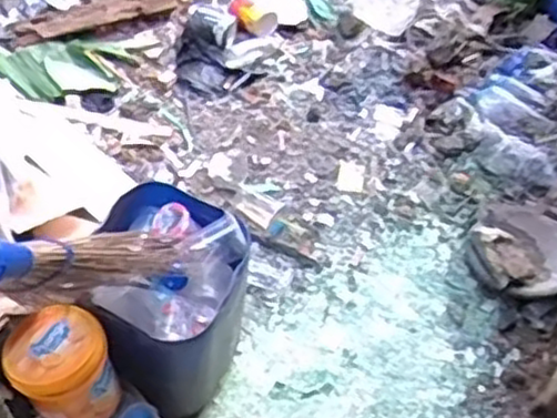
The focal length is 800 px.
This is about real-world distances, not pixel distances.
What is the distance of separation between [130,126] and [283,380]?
2.457 feet

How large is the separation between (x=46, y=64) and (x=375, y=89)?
87.8 cm

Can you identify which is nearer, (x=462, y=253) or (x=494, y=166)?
(x=462, y=253)

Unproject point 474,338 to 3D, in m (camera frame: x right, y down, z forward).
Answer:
(0.425, 0.285, 1.752)

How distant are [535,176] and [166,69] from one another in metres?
0.98

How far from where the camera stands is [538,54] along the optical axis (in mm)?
2274

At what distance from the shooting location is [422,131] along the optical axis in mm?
2117

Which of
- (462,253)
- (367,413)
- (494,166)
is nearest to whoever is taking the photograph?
(367,413)

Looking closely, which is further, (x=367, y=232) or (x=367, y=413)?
(x=367, y=232)

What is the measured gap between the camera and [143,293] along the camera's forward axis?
1.29 m

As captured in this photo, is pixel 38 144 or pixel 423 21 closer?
pixel 38 144

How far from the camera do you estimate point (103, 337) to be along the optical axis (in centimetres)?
129.7

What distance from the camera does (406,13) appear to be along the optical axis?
2.36 m

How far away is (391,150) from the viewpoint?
2086 millimetres

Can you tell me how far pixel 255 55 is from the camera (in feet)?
7.08

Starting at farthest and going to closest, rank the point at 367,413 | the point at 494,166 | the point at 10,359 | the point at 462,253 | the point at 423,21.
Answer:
the point at 423,21 > the point at 494,166 > the point at 462,253 > the point at 367,413 > the point at 10,359

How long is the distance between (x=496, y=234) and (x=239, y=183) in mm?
615

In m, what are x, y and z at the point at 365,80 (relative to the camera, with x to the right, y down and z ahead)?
(0.235, -0.348, 2.222)

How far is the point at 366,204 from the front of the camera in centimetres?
198.1

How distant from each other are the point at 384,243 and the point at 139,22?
93.7cm

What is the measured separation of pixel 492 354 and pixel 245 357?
0.53 meters

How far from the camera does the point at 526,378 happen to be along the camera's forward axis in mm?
1684

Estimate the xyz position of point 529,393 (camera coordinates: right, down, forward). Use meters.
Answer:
(0.517, 0.382, 1.659)
